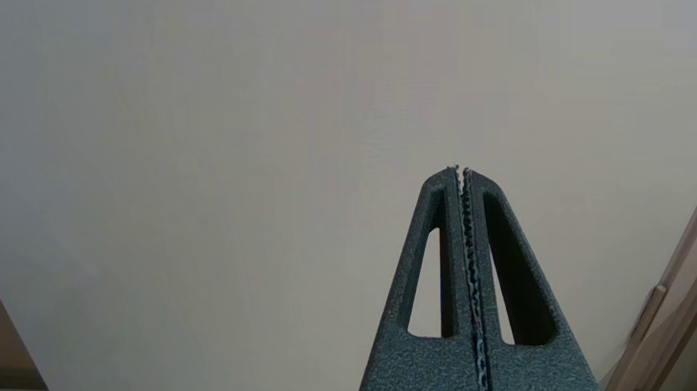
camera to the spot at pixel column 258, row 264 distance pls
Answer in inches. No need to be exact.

around 25 in

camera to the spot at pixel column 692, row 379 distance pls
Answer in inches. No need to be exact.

around 33 in

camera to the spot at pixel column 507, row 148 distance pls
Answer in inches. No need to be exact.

around 21 in

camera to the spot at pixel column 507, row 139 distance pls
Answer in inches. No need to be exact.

around 21 in

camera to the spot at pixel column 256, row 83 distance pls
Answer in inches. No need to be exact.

around 19 in

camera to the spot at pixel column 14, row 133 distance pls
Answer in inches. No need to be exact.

around 20 in

